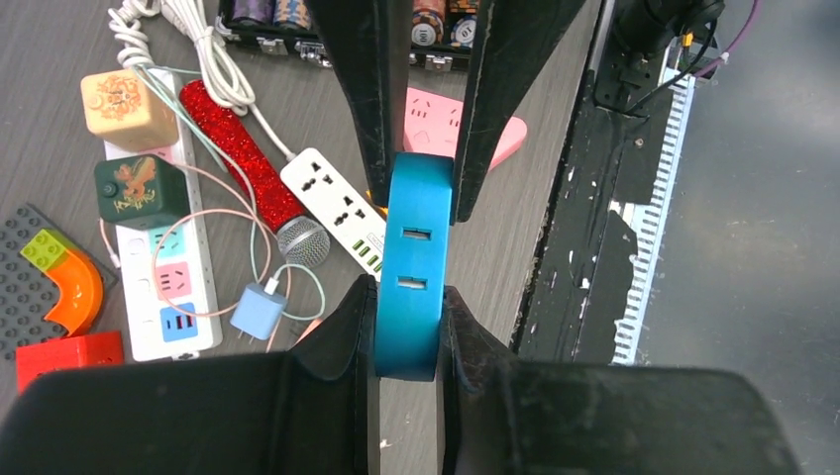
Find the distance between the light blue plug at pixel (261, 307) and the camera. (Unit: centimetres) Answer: Approx. 42.6 cm
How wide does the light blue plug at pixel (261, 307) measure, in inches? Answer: Approx. 1.7 in
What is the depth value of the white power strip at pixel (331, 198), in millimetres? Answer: Approx. 445 mm
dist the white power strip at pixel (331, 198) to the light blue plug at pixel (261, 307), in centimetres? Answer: Approx. 13.0 cm
